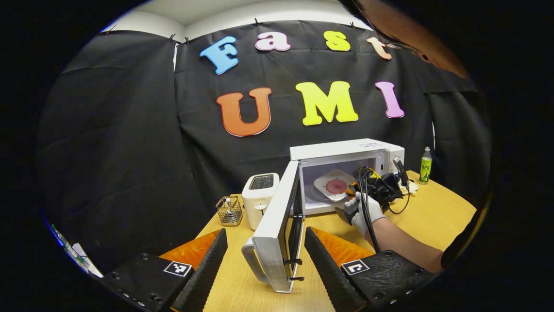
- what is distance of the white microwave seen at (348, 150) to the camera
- 45.6 centimetres
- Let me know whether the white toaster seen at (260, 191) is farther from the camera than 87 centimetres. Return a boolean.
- false
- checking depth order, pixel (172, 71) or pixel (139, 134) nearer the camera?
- pixel (139, 134)
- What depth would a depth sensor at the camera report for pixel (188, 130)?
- 76.5 centimetres
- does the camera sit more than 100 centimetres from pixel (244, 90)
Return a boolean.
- false
